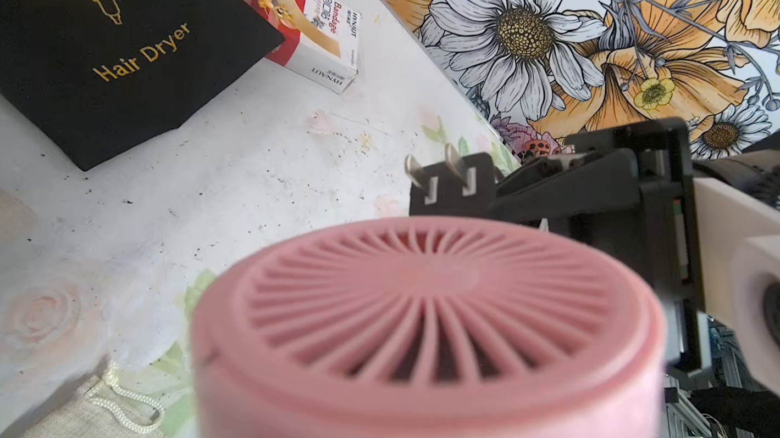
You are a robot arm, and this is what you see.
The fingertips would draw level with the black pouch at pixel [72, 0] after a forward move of 29.2 cm.
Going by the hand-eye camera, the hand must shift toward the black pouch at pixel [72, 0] up.
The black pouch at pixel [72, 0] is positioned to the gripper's left.
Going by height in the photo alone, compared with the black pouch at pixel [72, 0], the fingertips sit lower.
